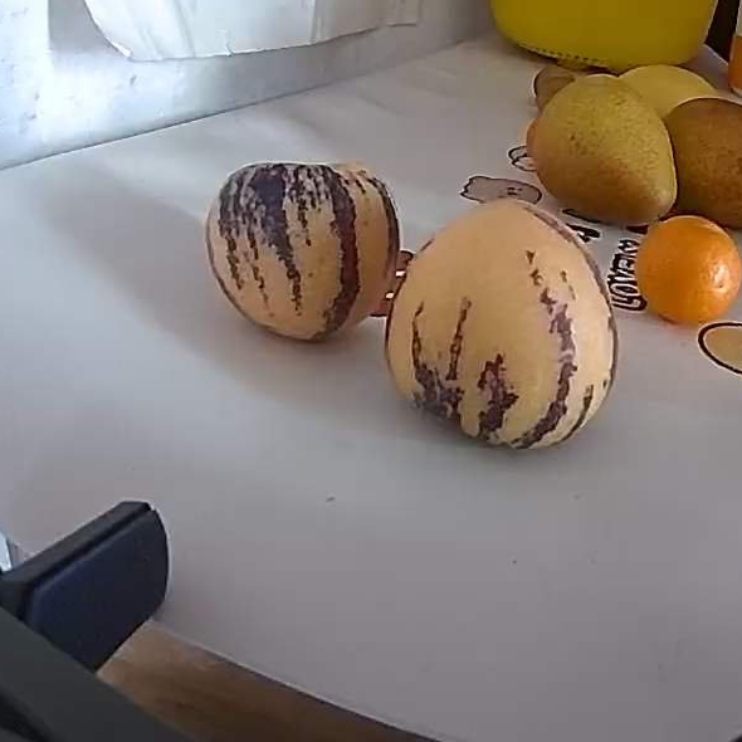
Input: Is the dark-striped pepino melon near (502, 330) at a smaller or larger distance from the camera than the yellow bowl near (571, 1)? Say closer or farther.
Output: closer
Input: Is the dark-striped pepino melon under 0.1 metres wide?
Output: Yes.
Input: which way must the dark-striped pepino melon travel sideways to end up centred in the photo?
Output: left
Input: With respect to the yellow bowl near (571, 1), does the dark-striped pepino melon appear down or up in the frame?
Output: down
Input: Would the yellow bowl near (571, 1) have to shift to the right or to the left to be centred horizontally in the shot?
Output: left
